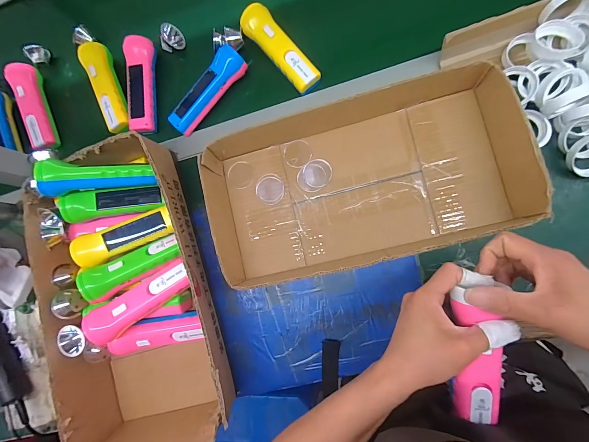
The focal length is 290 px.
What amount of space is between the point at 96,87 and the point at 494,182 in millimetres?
658

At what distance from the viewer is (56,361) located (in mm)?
404

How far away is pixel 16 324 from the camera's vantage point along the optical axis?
522mm

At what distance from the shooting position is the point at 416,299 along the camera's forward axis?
0.30m

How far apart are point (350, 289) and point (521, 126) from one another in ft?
0.99

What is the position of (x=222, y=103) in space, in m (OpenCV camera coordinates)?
(-0.126, -0.203, 0.504)

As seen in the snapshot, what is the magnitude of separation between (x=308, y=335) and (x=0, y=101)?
2.359ft

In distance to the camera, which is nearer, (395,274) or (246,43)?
(395,274)

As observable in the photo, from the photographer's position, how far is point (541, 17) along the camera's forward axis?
40.0cm

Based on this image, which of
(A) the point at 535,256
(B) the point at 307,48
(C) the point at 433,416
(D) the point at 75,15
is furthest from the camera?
(B) the point at 307,48

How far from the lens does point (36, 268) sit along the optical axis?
16.80 inches

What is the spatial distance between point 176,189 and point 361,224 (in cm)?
28.9

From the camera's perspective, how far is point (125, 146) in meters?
0.42

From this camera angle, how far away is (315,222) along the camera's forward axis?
0.45m

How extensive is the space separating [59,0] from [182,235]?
0.69m

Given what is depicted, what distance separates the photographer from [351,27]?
87.4 centimetres

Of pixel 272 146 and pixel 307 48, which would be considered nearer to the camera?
pixel 272 146

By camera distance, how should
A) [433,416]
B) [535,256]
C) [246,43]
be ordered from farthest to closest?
[246,43] → [433,416] → [535,256]

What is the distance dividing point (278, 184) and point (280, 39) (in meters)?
0.23

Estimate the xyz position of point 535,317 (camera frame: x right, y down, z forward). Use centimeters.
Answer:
(20.4, 8.2, 24.8)

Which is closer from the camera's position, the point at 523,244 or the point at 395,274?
the point at 523,244

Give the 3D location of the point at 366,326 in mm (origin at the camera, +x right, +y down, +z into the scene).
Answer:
(106, 156, 434)

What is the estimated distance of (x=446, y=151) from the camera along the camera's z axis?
1.383 ft
